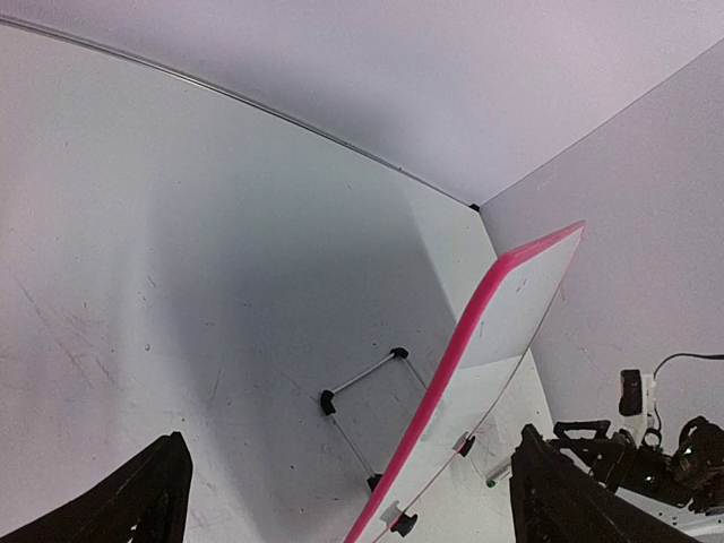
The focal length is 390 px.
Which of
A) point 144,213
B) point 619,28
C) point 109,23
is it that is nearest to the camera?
point 144,213

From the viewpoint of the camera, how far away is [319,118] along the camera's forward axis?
0.633 metres

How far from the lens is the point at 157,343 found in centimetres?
28.8

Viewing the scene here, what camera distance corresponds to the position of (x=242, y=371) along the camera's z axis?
0.330 meters

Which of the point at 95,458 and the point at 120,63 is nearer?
the point at 95,458

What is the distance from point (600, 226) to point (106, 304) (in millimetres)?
894

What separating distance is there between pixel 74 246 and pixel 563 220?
912 millimetres

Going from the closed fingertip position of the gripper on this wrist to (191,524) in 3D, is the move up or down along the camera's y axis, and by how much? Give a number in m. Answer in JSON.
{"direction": "down", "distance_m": 0.146}

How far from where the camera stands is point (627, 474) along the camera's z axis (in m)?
0.319

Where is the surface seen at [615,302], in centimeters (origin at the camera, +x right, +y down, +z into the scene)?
(55.8, 8.0, 68.3)

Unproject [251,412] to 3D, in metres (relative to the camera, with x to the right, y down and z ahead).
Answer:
(-0.089, 0.130, 0.315)

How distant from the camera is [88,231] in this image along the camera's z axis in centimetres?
28.6

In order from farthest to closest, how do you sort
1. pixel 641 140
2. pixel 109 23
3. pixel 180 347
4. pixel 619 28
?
pixel 641 140
pixel 619 28
pixel 109 23
pixel 180 347

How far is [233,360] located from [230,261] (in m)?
0.103

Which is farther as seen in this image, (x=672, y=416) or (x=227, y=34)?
(x=672, y=416)

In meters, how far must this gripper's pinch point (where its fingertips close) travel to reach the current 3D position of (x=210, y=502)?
0.235

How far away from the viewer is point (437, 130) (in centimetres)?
70.9

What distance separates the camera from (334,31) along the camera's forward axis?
48.7 cm

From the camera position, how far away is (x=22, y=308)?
0.717 ft

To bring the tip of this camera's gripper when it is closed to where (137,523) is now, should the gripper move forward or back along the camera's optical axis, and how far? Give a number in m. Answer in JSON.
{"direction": "back", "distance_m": 0.024}

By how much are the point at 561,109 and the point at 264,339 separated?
746 mm

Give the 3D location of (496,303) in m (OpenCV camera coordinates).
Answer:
(0.056, 0.015, 0.144)

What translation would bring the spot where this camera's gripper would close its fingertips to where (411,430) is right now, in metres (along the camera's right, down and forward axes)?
(0.024, 0.018, 0.057)

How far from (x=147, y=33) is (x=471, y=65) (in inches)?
20.18

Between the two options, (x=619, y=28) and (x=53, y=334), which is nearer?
(x=53, y=334)

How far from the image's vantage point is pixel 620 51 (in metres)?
0.556

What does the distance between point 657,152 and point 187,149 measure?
909 mm
